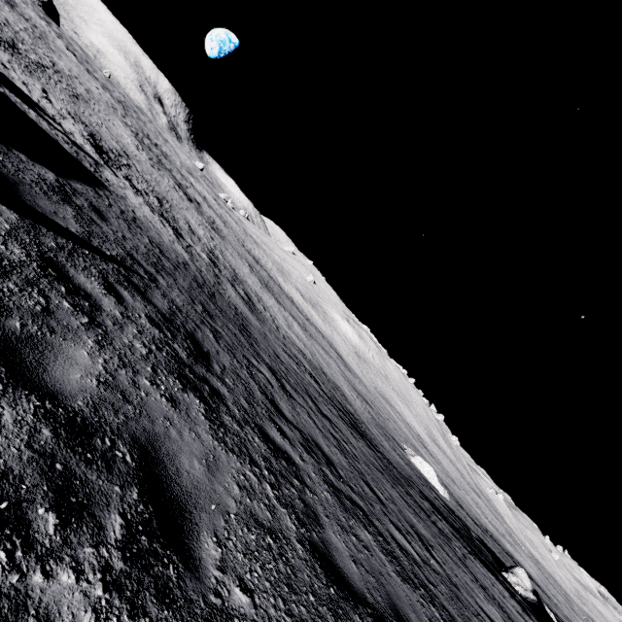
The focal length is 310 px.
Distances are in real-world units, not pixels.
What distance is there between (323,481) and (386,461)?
12852mm

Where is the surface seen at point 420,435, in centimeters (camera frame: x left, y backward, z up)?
(-2353, -6694, -2688)

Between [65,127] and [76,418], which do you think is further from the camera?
[65,127]

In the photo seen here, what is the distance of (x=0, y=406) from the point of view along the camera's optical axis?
2.07 m

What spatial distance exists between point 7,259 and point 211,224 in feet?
131

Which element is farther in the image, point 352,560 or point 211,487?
point 352,560

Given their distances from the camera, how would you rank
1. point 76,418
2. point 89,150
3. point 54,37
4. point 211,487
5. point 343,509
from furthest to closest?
point 54,37, point 89,150, point 343,509, point 211,487, point 76,418

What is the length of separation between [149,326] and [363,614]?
16.2ft

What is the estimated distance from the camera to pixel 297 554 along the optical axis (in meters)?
3.43

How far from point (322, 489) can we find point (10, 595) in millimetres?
4974

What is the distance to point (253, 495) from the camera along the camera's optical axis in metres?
3.66

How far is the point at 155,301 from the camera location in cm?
666

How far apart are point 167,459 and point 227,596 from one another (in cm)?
122

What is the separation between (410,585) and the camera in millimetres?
5422

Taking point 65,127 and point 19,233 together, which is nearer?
point 19,233

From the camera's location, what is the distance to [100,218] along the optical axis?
28.7 ft

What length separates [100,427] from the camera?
2621 mm

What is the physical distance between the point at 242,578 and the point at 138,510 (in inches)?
41.0

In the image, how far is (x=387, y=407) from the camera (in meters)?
59.0

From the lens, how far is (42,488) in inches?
73.8

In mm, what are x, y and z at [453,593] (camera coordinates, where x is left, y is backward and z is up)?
(-3317, -7246, -6578)

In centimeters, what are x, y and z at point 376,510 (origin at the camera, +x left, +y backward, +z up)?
(-159, -753, -484)

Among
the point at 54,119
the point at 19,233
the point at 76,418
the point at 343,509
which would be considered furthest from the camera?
the point at 54,119
